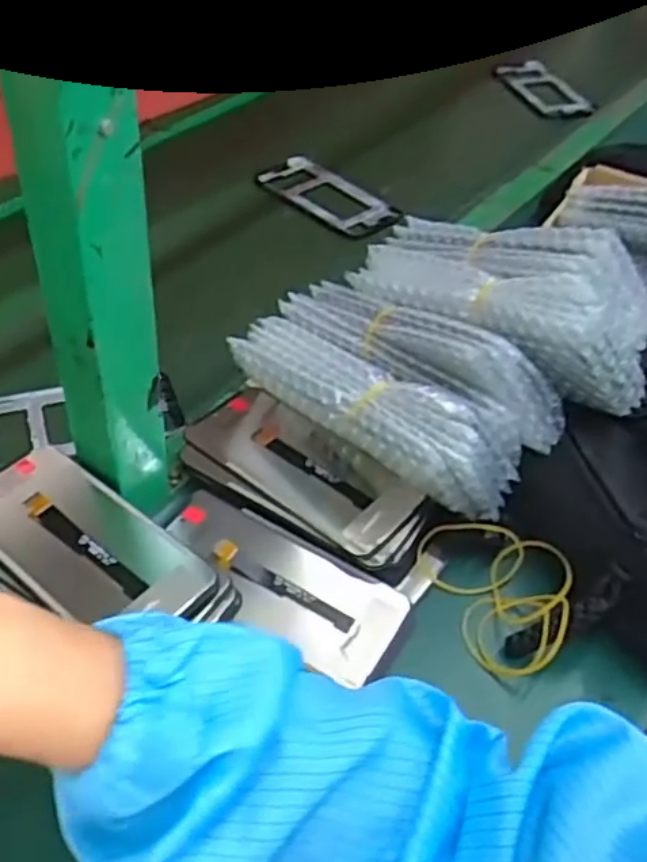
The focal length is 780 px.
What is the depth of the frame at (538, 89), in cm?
97.7
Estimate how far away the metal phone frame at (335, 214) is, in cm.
80.5
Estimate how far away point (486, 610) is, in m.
0.443
